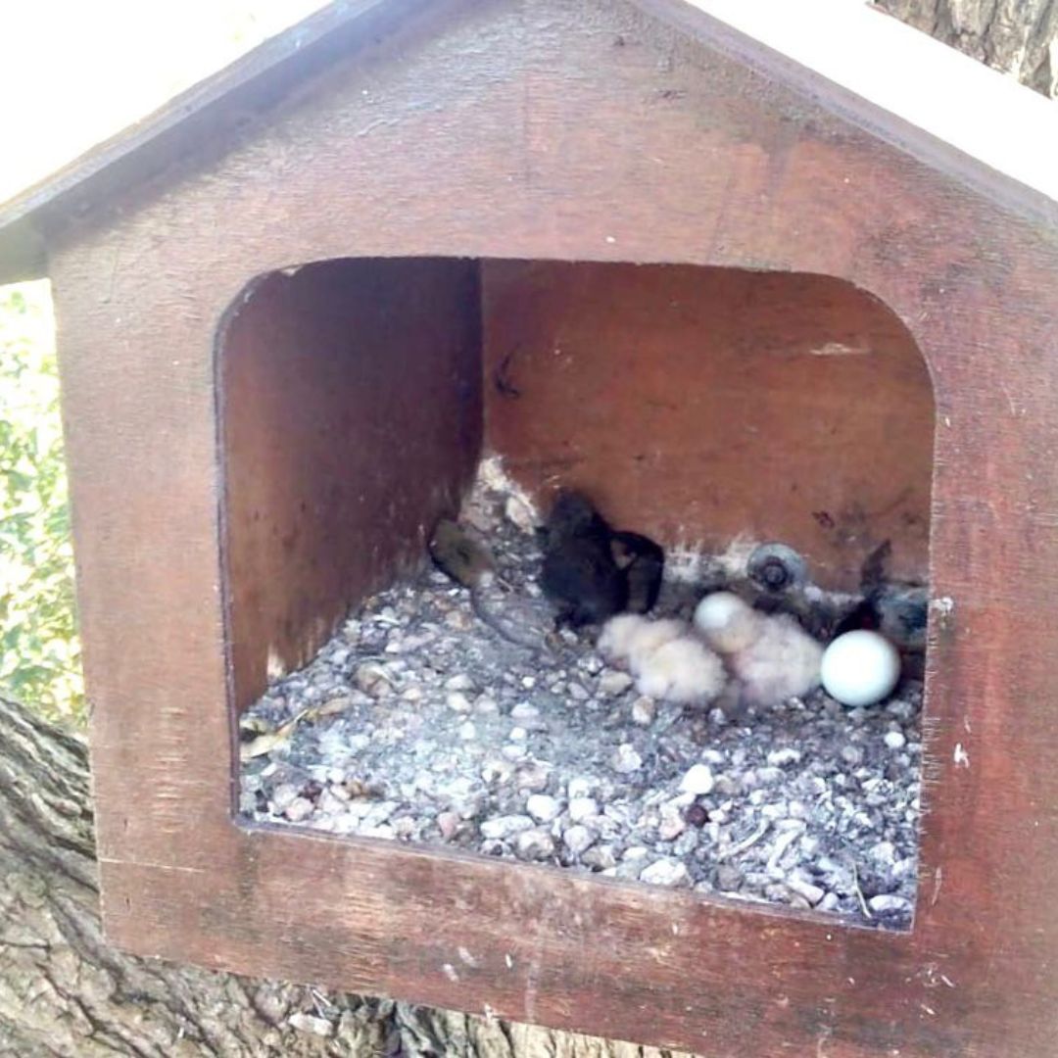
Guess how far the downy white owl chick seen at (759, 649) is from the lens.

41 in

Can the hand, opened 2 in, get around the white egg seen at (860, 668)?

Yep

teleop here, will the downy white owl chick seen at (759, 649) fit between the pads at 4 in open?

Yep

